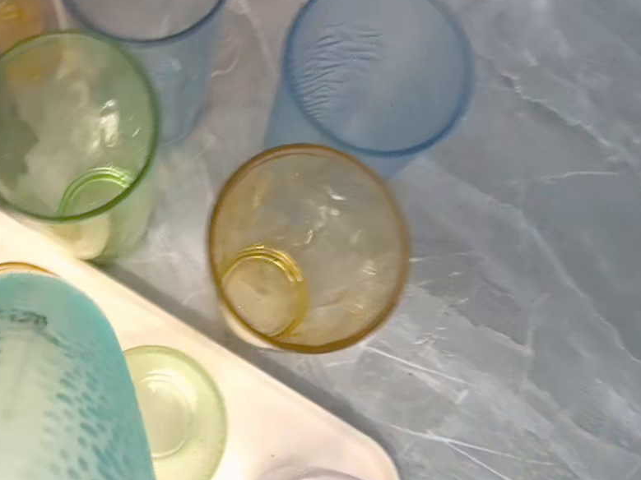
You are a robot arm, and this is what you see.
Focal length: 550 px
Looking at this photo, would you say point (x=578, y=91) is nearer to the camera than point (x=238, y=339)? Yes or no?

No

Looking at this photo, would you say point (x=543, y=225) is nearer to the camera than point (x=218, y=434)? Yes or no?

No

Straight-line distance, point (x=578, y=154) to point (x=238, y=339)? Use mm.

Roughly 269 millimeters

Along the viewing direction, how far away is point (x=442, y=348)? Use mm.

Roughly 389 millimeters

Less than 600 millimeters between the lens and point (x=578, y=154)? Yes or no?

Yes

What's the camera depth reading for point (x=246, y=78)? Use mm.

Roughly 401 millimeters

